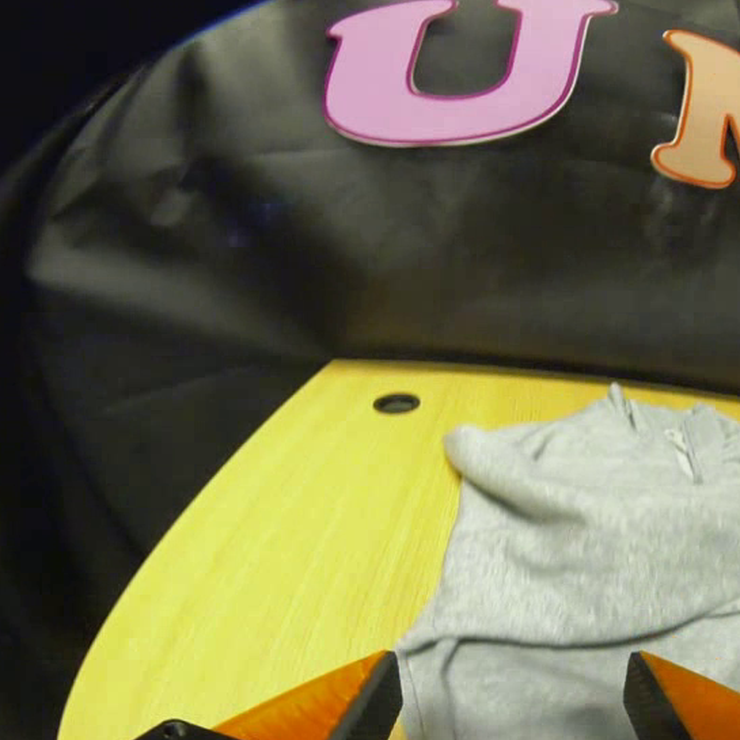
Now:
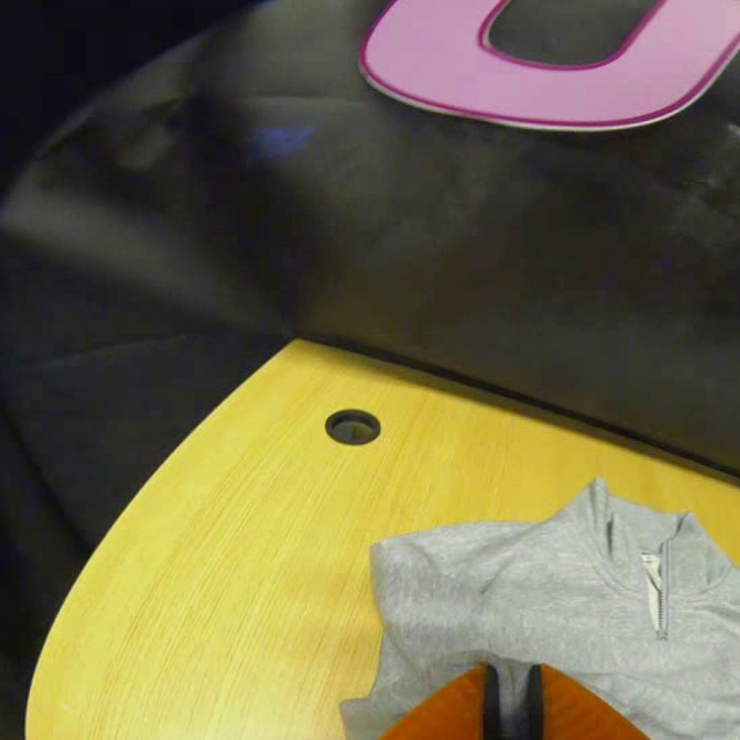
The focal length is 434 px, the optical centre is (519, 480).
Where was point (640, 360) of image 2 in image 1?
[623, 293]
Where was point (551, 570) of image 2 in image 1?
[587, 440]
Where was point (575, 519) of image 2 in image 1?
[598, 409]
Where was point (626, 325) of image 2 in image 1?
[603, 268]
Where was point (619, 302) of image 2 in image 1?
[591, 252]
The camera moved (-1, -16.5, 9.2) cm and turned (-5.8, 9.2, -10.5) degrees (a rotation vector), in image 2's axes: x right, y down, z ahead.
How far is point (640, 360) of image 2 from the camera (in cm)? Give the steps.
In image 1: (623, 293)
Lens distortion: too large to triangulate
Depth ≈ 38.6 cm
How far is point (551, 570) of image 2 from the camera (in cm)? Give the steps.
In image 1: (587, 440)
Lens distortion: too large to triangulate
Depth ≈ 33.5 cm
